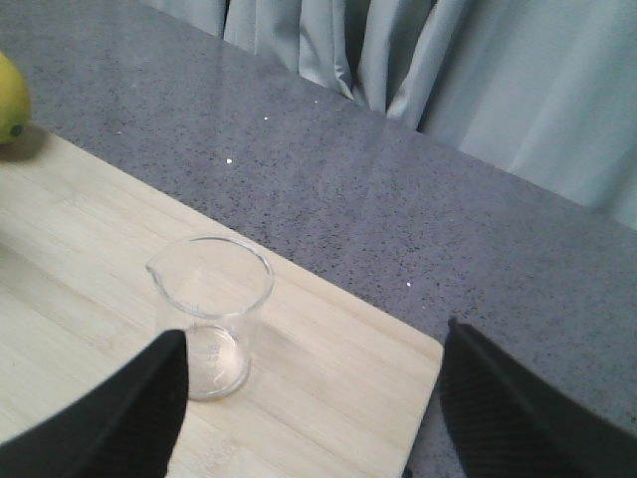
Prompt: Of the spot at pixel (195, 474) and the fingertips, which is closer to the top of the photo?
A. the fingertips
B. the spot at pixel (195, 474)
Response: A

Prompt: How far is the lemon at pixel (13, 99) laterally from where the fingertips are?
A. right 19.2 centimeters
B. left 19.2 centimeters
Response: B

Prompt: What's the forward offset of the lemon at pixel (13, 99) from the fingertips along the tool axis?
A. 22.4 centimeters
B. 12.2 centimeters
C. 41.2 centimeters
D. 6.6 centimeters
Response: A

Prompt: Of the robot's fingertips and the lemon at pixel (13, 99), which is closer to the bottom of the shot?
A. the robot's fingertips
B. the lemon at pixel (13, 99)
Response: A

